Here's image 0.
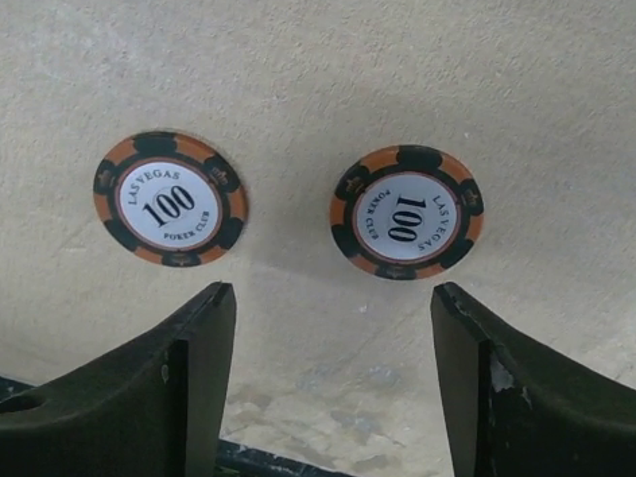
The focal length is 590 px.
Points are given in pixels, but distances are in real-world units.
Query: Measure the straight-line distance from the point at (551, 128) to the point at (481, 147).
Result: about 17 mm
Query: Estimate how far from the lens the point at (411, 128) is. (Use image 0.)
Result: about 141 mm
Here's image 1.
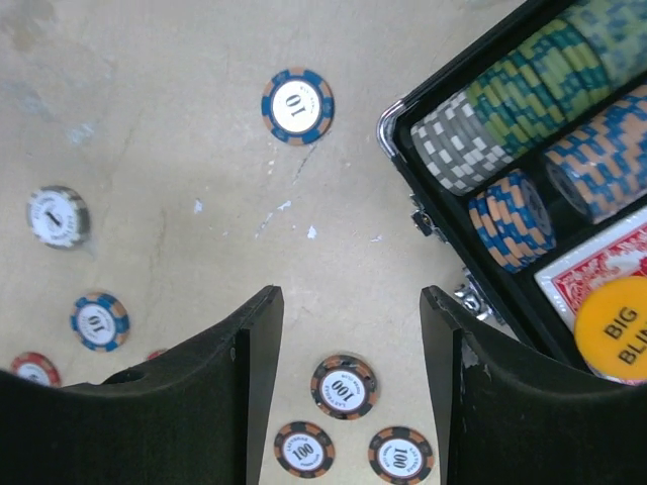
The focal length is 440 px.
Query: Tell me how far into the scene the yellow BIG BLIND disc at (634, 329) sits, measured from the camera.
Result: about 184 mm
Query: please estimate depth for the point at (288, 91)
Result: about 238 mm
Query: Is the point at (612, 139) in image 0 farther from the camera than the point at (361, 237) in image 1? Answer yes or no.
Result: no
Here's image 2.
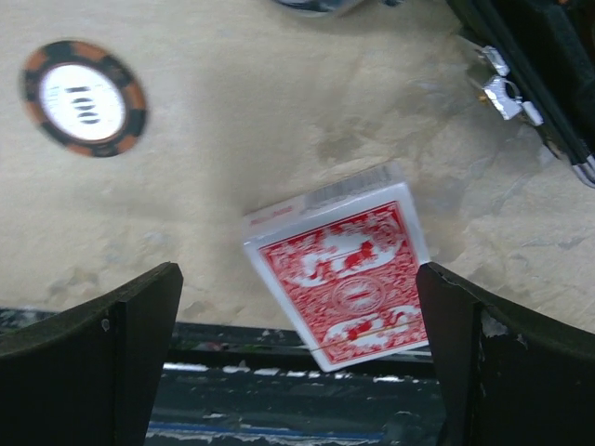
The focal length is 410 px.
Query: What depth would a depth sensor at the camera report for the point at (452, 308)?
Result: about 115 mm
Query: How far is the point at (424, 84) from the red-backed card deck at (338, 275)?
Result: about 78 mm
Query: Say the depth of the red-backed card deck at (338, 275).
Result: about 163 mm
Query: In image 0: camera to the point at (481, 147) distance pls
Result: about 142 mm
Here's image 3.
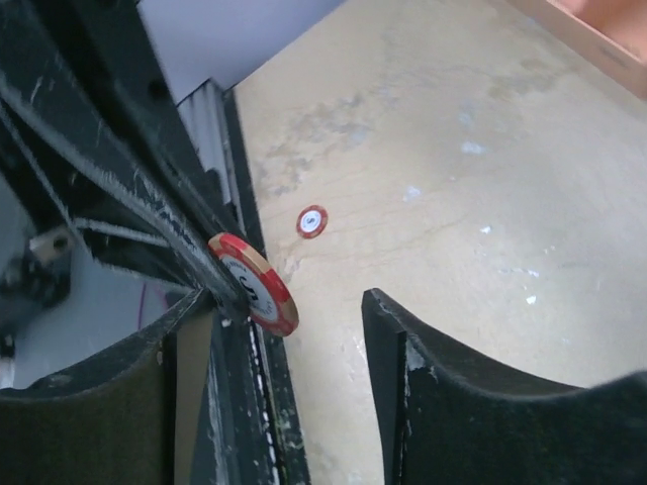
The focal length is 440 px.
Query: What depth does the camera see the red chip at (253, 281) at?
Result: about 137 mm
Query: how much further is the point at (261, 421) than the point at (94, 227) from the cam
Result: about 265 mm
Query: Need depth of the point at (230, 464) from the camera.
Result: about 425 mm
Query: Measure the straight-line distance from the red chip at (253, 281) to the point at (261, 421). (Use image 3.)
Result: about 338 mm
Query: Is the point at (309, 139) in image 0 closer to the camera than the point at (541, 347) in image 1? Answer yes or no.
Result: yes
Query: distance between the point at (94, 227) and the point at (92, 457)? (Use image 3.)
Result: about 124 mm
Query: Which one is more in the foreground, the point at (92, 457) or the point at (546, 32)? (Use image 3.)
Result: the point at (92, 457)
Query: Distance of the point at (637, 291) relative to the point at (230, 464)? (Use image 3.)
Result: about 378 mm
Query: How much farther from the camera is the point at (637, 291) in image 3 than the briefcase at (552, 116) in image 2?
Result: 213 mm
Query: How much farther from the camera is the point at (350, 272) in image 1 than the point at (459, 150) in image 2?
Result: 100 mm
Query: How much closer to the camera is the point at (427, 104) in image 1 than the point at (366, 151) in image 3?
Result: 302 mm
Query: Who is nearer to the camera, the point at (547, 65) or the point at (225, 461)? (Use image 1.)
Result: the point at (225, 461)
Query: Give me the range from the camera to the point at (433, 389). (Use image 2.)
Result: about 233 mm
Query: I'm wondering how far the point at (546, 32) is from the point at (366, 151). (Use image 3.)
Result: about 201 mm
